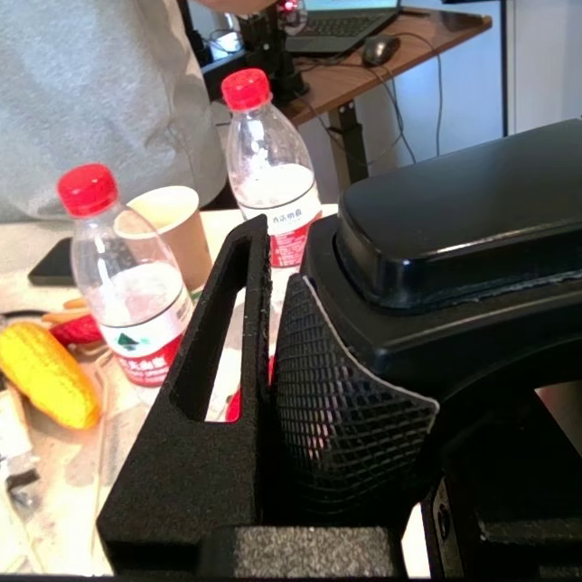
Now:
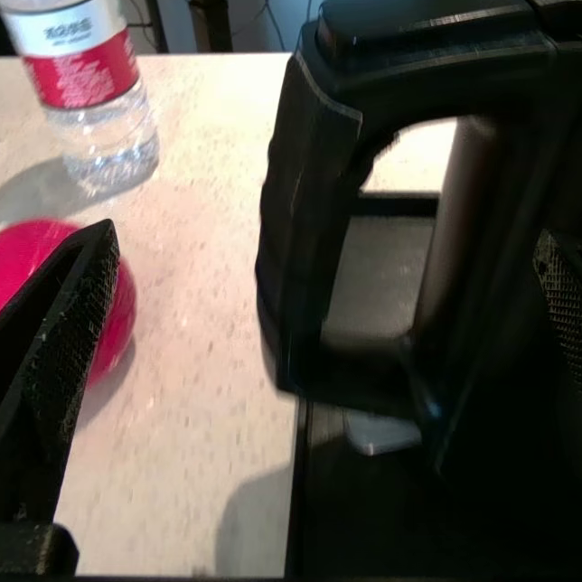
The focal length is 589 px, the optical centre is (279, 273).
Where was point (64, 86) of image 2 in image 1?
[280, 252]
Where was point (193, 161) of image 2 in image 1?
hidden
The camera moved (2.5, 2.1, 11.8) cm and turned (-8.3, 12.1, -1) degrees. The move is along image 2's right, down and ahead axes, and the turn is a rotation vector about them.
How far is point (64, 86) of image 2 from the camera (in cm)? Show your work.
Match in image 1: (280, 252)
Lens distortion: small
Corrected for the turn = (280, 252) rotated by (8.3, -12.1, 1) degrees = (154, 163)
Disparity in x = 154 − 64 = 90 px
Pixels from centre = 154 − 279 = -125 px
Depth = (focal length × move right − pixels from centre × move ahead) ÷ disparity = (589 × 2.5 − (-125) × 11.8) ÷ 90 = (1472.5 − (-1475)) ÷ 90 = 2947.5 ÷ 90 = 32.8 cm
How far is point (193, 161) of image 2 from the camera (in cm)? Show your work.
Match in image 1: hidden, so can't triangulate
Estimated depth ≈ 40.0 cm
